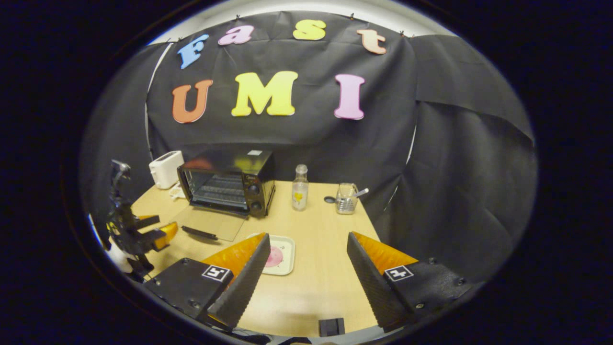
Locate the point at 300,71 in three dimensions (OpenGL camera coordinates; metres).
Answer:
(-0.045, 0.549, -0.556)

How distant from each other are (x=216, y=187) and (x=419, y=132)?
989mm

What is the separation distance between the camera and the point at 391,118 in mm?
668

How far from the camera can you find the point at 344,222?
0.509 meters

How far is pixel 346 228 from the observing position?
0.483 m

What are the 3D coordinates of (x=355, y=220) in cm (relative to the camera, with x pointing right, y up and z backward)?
(15.6, -16.4, -52.2)

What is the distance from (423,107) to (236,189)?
97.2 cm

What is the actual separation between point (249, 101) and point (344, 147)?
51.5cm

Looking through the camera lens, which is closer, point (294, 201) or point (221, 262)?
point (221, 262)

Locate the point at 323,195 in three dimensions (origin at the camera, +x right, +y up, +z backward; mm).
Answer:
(51, -82, -667)

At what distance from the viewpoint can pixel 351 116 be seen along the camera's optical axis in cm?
65.9

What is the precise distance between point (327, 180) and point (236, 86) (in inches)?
27.85

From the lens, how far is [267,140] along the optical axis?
695 millimetres

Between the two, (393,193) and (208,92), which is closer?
(208,92)

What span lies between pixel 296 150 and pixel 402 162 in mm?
584

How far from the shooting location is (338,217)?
1.746 feet

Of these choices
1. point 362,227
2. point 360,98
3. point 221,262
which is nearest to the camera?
point 221,262

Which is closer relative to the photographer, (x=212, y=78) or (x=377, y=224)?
(x=212, y=78)

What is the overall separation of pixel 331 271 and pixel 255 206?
30.7 cm

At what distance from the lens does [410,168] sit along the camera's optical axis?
736 millimetres

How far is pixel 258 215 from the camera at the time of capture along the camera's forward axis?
51.6 cm

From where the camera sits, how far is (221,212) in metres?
0.496

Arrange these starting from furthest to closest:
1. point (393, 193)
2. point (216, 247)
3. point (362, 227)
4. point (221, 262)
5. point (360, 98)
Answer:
point (393, 193)
point (360, 98)
point (362, 227)
point (216, 247)
point (221, 262)
